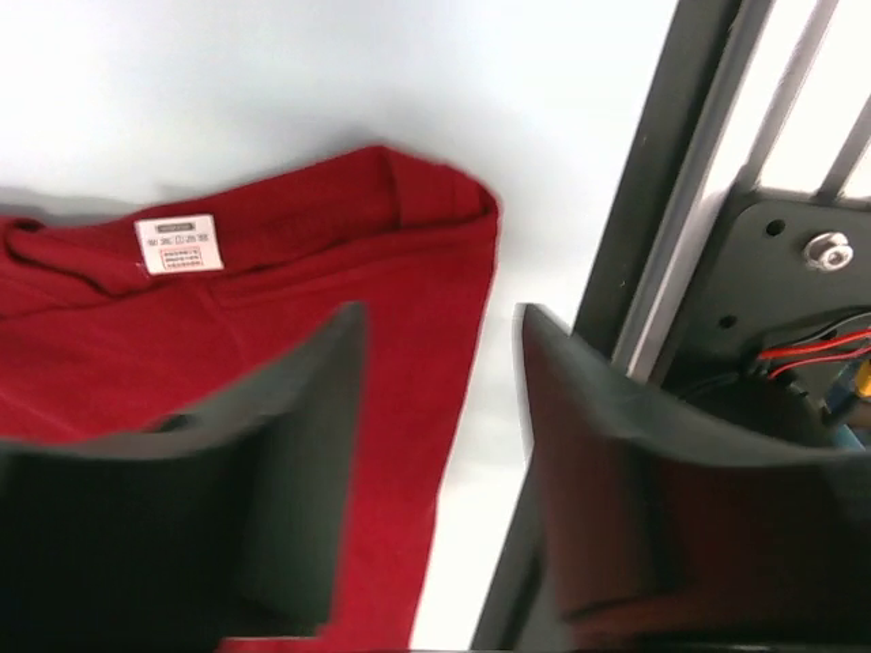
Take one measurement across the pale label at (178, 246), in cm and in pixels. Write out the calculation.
Real size ≈ 2.4 cm
Opposite edges: (176, 218), (181, 272)
Size in the image = sqrt((181 - 176)^2 + (272 - 218)^2) = 54 px
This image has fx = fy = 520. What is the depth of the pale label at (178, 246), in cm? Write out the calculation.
Distance = focal length * real size / size in the image = 520 * 2.4 / 54 = 23.1 cm
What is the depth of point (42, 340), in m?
0.245
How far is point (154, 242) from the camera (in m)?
0.224
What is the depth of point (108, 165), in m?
0.215
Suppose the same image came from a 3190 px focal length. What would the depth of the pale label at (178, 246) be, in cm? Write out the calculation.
Distance = focal length * real size / size in the image = 3190 * 2.4 / 54 = 141.8 cm
